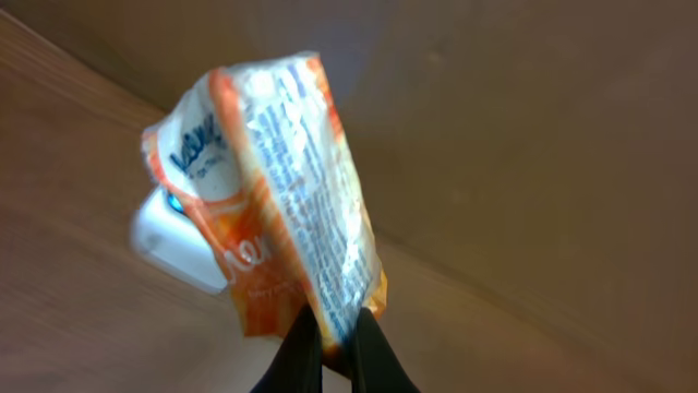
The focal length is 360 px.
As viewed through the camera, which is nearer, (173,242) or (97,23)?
(173,242)

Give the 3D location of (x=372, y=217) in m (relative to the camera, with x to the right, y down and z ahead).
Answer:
(0.032, 0.027, 0.423)

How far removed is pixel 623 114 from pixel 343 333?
26.6 centimetres

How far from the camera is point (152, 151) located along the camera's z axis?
0.237 ft

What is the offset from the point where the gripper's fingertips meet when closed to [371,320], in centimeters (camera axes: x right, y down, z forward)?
(0.6, -0.5, -1.0)

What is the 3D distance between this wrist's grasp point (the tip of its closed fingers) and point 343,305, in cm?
1.7

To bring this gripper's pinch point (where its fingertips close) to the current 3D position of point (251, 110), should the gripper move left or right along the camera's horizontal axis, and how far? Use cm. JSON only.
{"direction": "left", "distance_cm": 1.8}

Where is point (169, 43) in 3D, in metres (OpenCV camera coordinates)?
(-0.172, -0.148, 0.343)

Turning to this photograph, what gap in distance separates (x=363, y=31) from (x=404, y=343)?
0.296 metres

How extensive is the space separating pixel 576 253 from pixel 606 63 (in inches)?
8.06

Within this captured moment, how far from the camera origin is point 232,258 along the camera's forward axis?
0.079 meters

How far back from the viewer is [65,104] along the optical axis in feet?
1.162

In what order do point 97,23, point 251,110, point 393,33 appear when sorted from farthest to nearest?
point 97,23 → point 393,33 → point 251,110

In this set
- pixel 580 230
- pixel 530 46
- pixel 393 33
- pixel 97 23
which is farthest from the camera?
pixel 97 23

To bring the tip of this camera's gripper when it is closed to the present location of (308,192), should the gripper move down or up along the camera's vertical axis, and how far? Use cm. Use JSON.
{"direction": "up", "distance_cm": 3.5}

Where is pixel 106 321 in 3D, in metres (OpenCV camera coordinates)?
(-0.190, 0.101, 0.278)

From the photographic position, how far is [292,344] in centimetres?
6.9

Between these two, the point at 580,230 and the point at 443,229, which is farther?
the point at 443,229

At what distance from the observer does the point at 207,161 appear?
70 millimetres

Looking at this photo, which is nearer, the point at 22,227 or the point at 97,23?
the point at 22,227

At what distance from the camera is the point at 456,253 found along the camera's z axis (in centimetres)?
42.3

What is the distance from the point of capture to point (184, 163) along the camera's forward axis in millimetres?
72

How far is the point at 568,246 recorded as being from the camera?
349 mm

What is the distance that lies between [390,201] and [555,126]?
0.178m

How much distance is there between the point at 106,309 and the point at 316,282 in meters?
0.288

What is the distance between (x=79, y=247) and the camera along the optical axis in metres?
0.297

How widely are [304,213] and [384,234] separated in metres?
0.355
